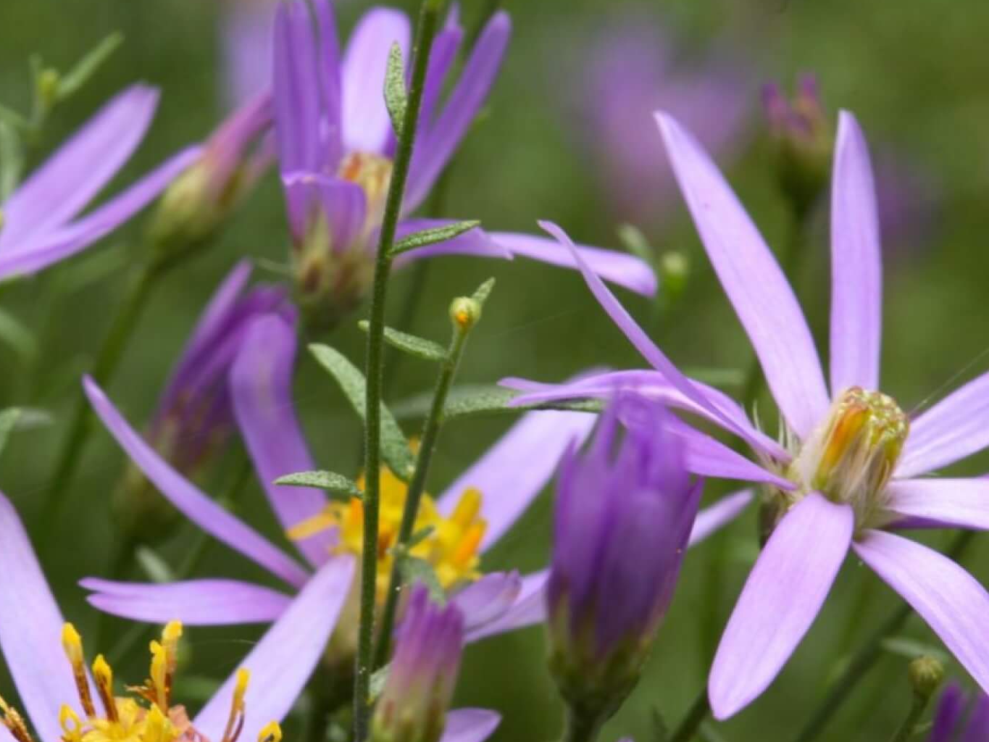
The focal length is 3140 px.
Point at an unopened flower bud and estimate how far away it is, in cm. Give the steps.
Pixel: (615, 554)
Opposite edges: (587, 713), (643, 401)
Apparent span = √((643 − 587)² + (713 − 401)²) = 317 px
Physical span ≈ 1.2 cm
Depth = focal length × physical span / apparent span = 3140 × 1.2 / 317 = 11.9 cm
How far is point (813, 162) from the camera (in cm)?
18.9
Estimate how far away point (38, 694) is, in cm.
15.1
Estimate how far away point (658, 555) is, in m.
0.123
